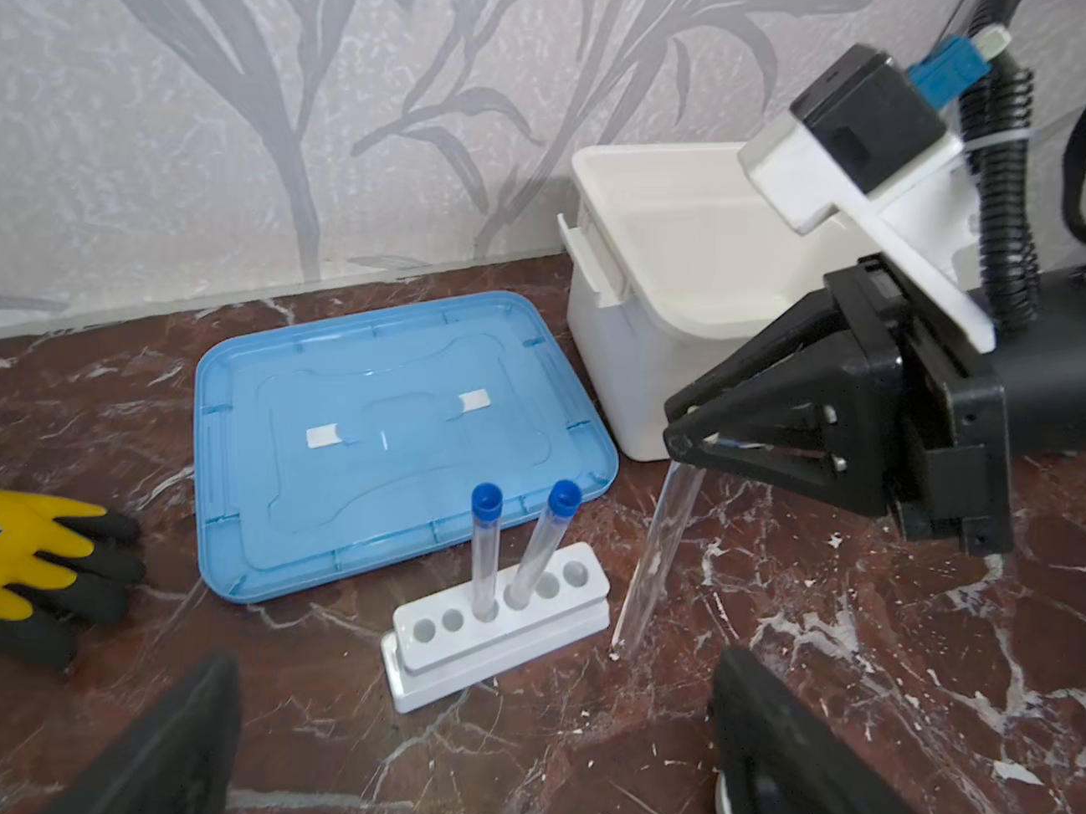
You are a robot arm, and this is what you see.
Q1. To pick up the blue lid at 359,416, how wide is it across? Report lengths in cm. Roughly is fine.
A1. About 34 centimetres.

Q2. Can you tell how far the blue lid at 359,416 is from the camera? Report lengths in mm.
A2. About 504 millimetres.

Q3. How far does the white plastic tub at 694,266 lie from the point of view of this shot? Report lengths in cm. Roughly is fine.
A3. About 61 centimetres.

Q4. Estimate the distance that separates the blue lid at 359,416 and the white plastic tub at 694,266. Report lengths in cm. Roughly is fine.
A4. About 38 centimetres.

